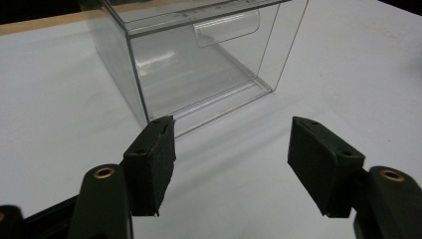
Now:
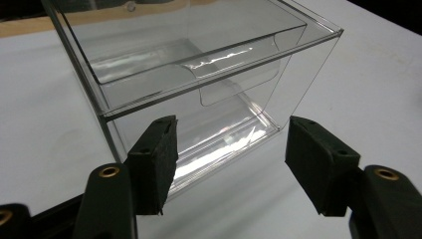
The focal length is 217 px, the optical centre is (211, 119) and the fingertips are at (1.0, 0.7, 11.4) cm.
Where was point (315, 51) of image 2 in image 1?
[289, 9]
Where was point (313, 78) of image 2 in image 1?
[292, 36]
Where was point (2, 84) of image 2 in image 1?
[42, 62]
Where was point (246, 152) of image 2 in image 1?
[242, 107]
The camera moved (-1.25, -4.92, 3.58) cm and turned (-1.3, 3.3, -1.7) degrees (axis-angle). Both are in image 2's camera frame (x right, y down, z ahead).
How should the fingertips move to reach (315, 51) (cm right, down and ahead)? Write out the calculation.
Same point in image 1: (289, 9)
Lens distortion: small
Corrected for the turn = (289, 9) rotated by (1.3, -3.3, 1.7) degrees = (279, 7)
Shift in y = 7 - 51 = -44 px
Pixels from centre = 7 - 119 = -112 px
Depth = (focal length × move down - pixels from centre × move ahead) / shift = (217 × (-4.92) - (-112) × 3.58) / (-44) = (-1067.64 - (-400.96)) / (-44) = -666.68 / (-44) = 15.2 cm
Right of the camera = (x - centre x) × depth / focal length = (315 - 211) × 15.2 / 217 = 7.3 cm
Down from the camera = (y - centre y) × depth / focal length = (51 - 119) × 15.2 / 217 = -4.8 cm
From the fingertips = (right, down, depth) - fingertips = (7.3, -4.8, 15.2) - (1.0, 0.7, 11.4) = (6.3, -5.5, 3.8) cm
Would the fingertips close on that exact spot? no
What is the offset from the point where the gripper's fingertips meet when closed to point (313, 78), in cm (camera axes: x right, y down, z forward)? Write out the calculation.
Same point in image 1: (292, 36)
Lens distortion: small
Corrected for the turn = (292, 36) rotated by (1.3, -3.3, 1.7) degrees = (281, 34)
Shift in y = 34 - 78 = -44 px
Pixels from centre = 34 - 119 = -85 px
Depth = (focal length × move down - pixels from centre × move ahead) / shift = (217 × (-4.92) - (-85) × 3.58) / (-44) = (-1067.64 - (-304.3)) / (-44) = -763.34 / (-44) = 17.3 cm
Right of the camera = (x - centre x) × depth / focal length = (313 - 211) × 17.3 / 217 = 8.1 cm
Down from the camera = (y - centre y) × depth / focal length = (78 - 119) × 17.3 / 217 = -3.3 cm
From the fingertips = (right, down, depth) - fingertips = (8.1, -3.3, 17.3) - (1.0, 0.7, 11.4) = (7.1, -4.0, 5.9) cm
Would the fingertips close on that exact spot? no
